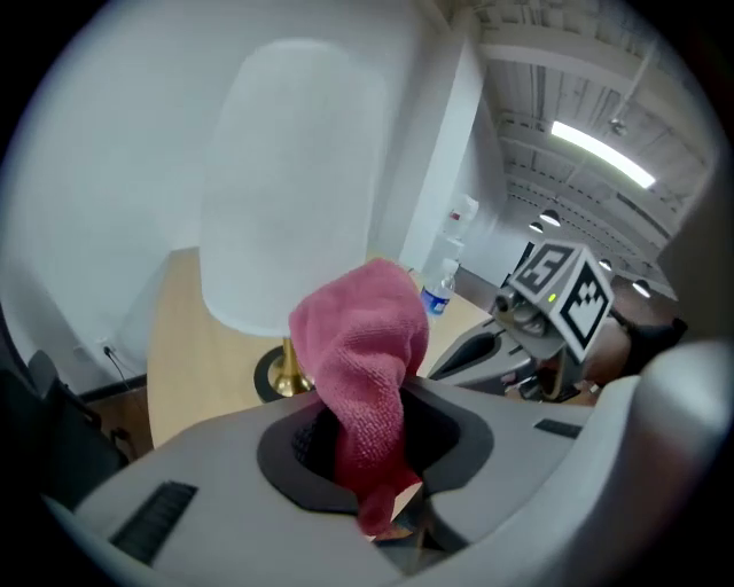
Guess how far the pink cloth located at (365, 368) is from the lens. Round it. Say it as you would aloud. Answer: three inches
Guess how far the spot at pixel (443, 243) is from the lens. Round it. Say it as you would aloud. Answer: sixty-seven inches
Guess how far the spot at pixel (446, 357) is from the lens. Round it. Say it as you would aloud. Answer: seven inches
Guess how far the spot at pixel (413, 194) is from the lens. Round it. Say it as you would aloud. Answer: forty-three inches
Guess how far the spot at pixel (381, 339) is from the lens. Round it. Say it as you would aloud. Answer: three inches
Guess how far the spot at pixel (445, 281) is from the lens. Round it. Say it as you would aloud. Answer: twelve inches
